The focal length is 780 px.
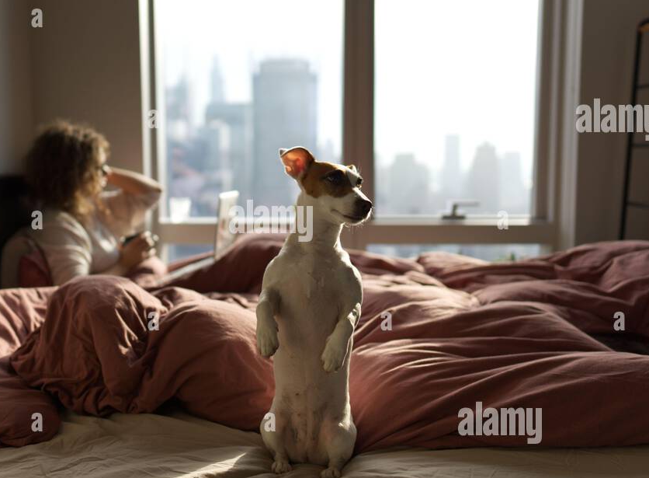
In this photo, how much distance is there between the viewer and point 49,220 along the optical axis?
277 centimetres

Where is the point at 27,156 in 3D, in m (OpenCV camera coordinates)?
(-1.13, -0.31, 2.92)

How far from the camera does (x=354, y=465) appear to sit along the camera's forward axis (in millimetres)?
1374

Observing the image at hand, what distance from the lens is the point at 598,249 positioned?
109 inches

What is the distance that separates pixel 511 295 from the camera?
2.28m

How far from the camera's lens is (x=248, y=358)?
1609 mm

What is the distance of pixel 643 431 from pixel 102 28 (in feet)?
9.81

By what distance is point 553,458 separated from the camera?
1383 mm

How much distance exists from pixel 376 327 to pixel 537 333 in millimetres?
359

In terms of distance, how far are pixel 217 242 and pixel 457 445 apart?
3.80 ft

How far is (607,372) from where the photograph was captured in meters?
1.49

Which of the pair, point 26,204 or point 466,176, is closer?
point 26,204

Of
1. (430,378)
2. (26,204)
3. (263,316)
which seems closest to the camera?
(263,316)

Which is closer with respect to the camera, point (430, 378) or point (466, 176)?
point (430, 378)

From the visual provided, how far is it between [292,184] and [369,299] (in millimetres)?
1957

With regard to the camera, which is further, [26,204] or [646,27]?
[646,27]

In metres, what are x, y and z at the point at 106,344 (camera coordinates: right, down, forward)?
(-0.46, 0.22, 1.63)

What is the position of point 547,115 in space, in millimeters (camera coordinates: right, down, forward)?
(1092, -605, 3934)

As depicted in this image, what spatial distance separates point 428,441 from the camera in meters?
1.44

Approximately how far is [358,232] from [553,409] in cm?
241

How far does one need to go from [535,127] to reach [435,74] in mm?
561

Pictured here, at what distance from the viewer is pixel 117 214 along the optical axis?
320 cm

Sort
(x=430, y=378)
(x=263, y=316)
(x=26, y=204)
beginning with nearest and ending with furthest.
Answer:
(x=263, y=316)
(x=430, y=378)
(x=26, y=204)
